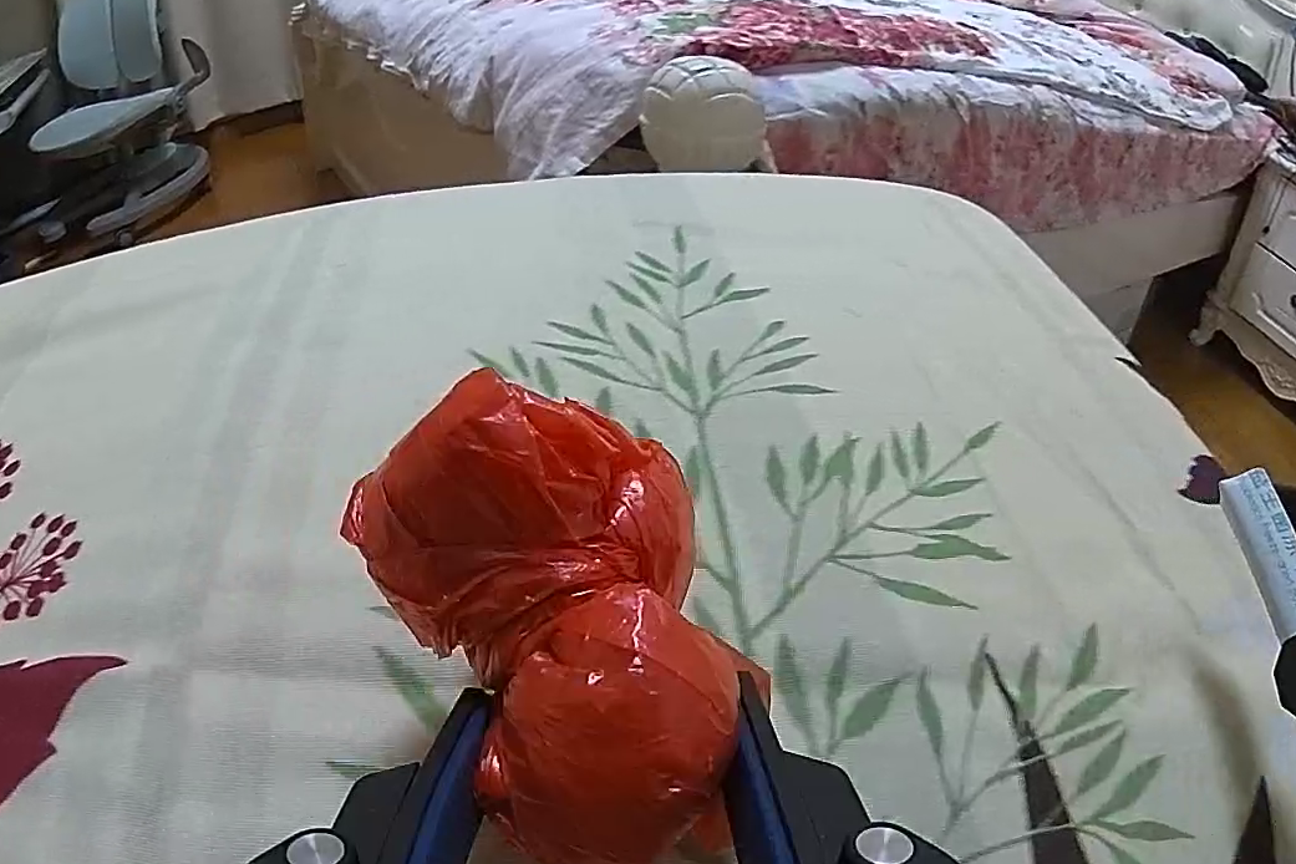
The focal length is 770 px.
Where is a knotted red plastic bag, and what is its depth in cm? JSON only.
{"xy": [521, 530], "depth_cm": 10.4}
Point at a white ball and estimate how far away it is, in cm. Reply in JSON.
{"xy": [701, 103], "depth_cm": 46.9}
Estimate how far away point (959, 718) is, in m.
0.146
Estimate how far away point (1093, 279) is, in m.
1.012
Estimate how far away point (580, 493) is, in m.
0.106
